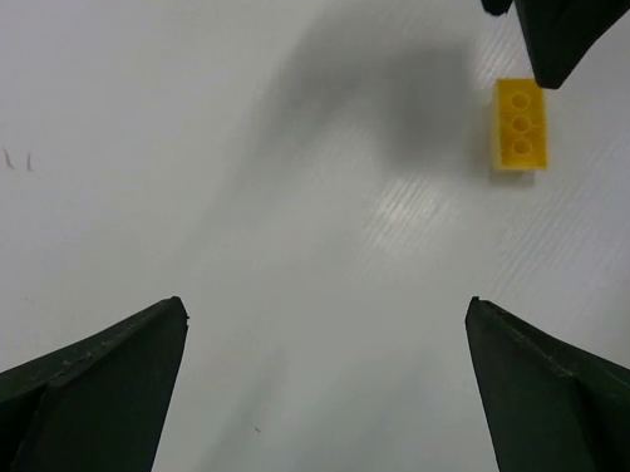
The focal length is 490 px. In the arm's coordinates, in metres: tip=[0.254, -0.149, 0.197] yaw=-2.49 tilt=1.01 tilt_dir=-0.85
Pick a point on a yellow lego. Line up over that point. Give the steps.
Yellow lego: pixel (518, 102)
Going straight down, the gripper lands at: (366, 316)
Error right in the image ≈ 0.105 m
Error up in the image ≈ 0.139 m
Image right, in the arm's axes = (cos(yaw), sin(yaw)) = (cos(-2.49), sin(-2.49)) = (-0.795, -0.606)
Image up, in the arm's axes = (-sin(yaw), cos(yaw)) = (0.606, -0.795)
Move = error right × image right + error up × image up = 0.105 × (-0.795, -0.606) + 0.139 × (0.606, -0.795) = (0.001, -0.174) m
New position = tip + move = (0.254, -0.149) + (0.001, -0.174) = (0.255, -0.323) m
Distance to move = √(0.001² + (-0.174)²) = 0.174 m
Already lined up (within 0.02 m)? 0.174 ≥ 0.02, so no
